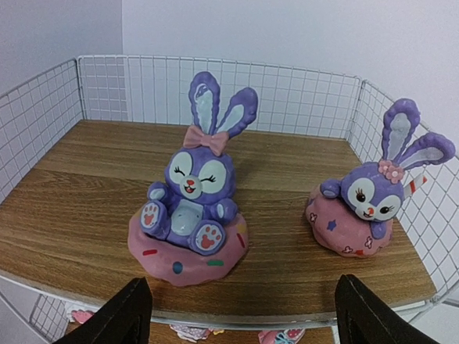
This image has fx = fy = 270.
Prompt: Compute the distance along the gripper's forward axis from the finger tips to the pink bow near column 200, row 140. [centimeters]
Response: Approximately 6.3 cm

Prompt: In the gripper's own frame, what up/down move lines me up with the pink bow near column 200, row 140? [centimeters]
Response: 3.6 cm up

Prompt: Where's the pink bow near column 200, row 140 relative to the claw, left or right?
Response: Left

